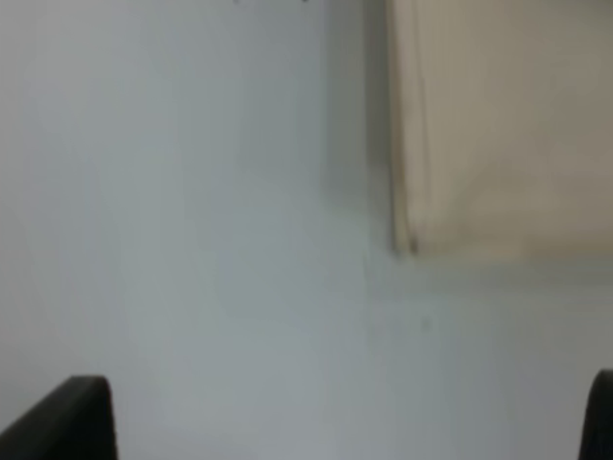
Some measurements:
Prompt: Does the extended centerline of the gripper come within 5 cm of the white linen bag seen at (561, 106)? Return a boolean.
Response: False

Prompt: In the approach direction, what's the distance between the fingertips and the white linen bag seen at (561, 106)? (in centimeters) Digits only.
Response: 26.8

